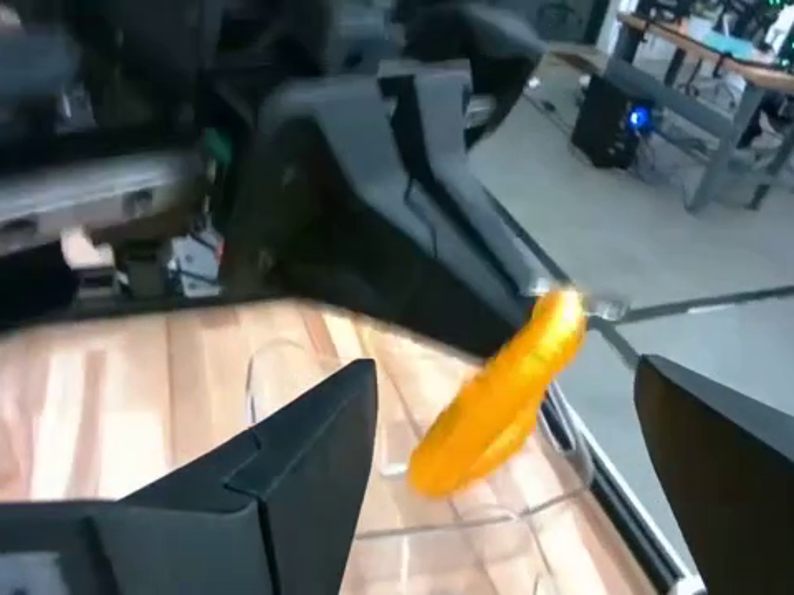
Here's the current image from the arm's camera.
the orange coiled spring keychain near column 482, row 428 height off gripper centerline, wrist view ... Down by 0.8 centimeters
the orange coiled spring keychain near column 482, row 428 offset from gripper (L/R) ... Left by 0.8 centimeters
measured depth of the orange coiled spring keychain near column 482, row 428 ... 10.8 centimeters
